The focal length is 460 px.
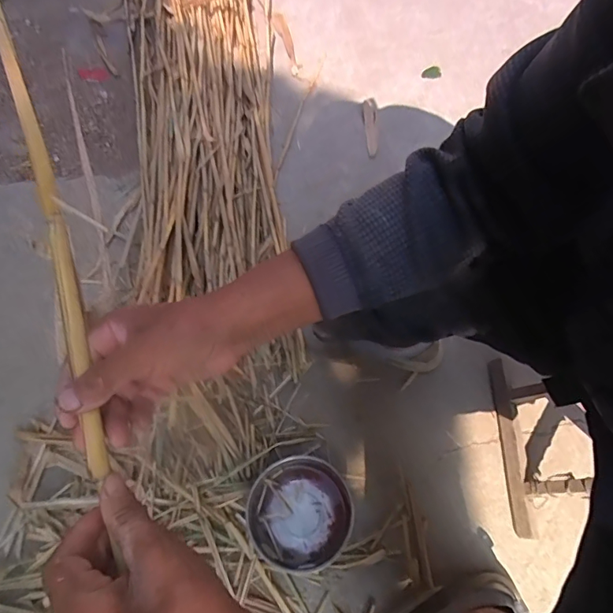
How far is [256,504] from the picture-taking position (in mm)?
720

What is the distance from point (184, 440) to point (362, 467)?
312mm

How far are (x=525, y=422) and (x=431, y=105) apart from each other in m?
0.846

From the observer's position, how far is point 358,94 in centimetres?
122.5

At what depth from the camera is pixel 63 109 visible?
1.175m

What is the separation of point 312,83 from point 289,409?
0.898m

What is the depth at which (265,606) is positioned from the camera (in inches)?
27.75

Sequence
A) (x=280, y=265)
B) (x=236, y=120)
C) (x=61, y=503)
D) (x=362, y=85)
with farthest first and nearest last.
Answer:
(x=362, y=85) > (x=236, y=120) > (x=61, y=503) > (x=280, y=265)

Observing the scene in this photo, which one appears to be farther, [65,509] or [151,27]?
[151,27]

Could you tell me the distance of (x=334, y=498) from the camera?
753mm

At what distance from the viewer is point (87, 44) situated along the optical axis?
1.374 metres

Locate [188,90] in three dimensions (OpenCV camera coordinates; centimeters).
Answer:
(-26.8, -49.3, 104.8)

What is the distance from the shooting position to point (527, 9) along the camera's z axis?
145.2 cm

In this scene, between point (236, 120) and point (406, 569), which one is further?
point (236, 120)

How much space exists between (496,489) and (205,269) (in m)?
0.630

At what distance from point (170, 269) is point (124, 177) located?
0.411 m

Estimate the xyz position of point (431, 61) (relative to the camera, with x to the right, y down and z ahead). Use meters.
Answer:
(0.355, -0.694, 1.292)

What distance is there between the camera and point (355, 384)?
86.2 centimetres

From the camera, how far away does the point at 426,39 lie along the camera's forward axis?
4.381 feet

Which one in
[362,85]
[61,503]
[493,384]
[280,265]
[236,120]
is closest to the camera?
[280,265]

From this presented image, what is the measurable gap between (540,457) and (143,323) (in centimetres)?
74.1

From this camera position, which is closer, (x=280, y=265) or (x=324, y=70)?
(x=280, y=265)

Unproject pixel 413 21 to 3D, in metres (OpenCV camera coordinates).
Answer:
(0.325, -0.863, 1.382)
